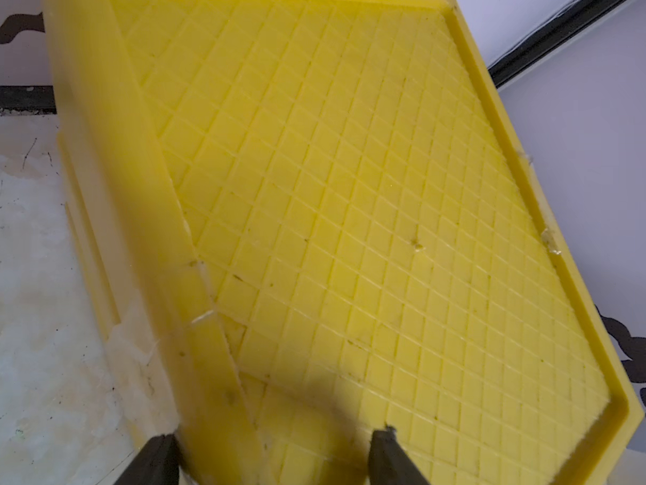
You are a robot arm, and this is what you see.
Operator: distance camera point (29, 224)
(in inches)
Robot: 9.1 inches
Operator: what is distance of point (606, 446) to the camera
(in inches)
Robot: 6.5 inches
Operator: Say whether point (510, 369) is located less than 9 inches from the camera that shot this.
Robot: yes
Operator: farther from camera: point (154, 481) or point (438, 464)?
Robot: point (438, 464)
Operator: Of point (263, 83) and point (441, 276), which is a longer way from the camera?
Robot: point (441, 276)
Operator: Kindly provide the distance between point (606, 446) and point (438, 464). (in inches)
Robot: 3.7 inches
